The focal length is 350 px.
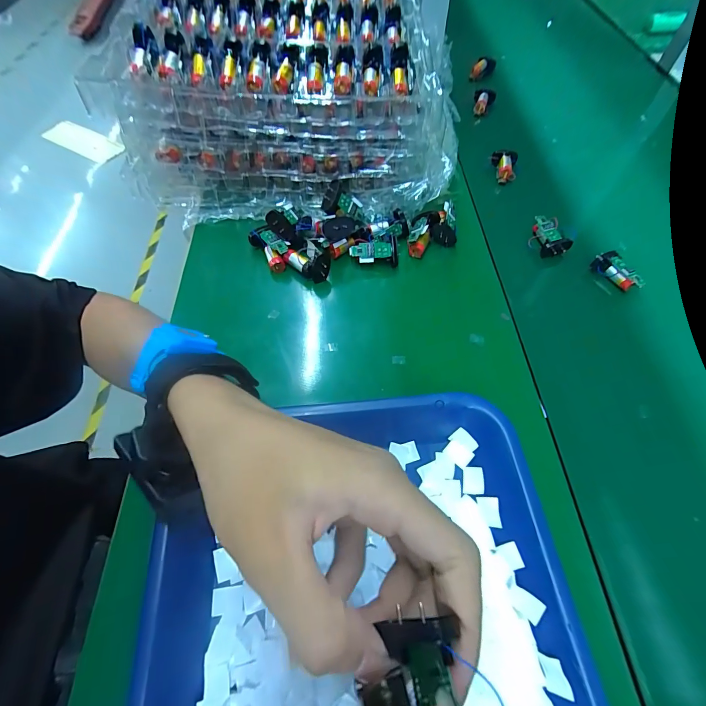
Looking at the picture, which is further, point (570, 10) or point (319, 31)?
point (570, 10)

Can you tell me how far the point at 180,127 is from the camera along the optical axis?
338mm

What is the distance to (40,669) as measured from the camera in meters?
0.25

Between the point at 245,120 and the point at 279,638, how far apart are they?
0.41 meters

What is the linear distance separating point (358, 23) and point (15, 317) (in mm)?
454

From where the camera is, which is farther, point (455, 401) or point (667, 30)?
point (667, 30)

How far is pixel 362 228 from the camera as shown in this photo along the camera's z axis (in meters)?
0.38

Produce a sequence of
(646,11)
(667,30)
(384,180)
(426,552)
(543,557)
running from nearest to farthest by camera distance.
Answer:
(426,552), (543,557), (384,180), (667,30), (646,11)

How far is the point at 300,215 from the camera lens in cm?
39.1

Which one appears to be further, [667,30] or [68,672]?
[667,30]

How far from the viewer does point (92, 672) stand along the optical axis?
226mm

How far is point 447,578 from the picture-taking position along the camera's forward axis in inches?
4.94

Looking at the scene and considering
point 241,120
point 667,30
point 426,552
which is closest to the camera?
point 426,552

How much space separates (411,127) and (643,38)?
28.13 inches

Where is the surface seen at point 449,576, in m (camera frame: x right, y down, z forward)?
(0.034, 0.080, 0.125)

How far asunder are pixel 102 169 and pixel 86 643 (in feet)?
8.14

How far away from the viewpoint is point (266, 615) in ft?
0.74

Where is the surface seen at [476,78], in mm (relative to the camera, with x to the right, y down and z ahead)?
(215, -480, 613)

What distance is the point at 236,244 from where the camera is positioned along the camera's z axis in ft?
1.31

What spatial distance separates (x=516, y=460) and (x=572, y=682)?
0.12 metres

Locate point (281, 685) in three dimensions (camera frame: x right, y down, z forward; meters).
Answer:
(-0.042, 0.194, 0.205)

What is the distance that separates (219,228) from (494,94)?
1.604 feet

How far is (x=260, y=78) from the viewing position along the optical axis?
33.1cm
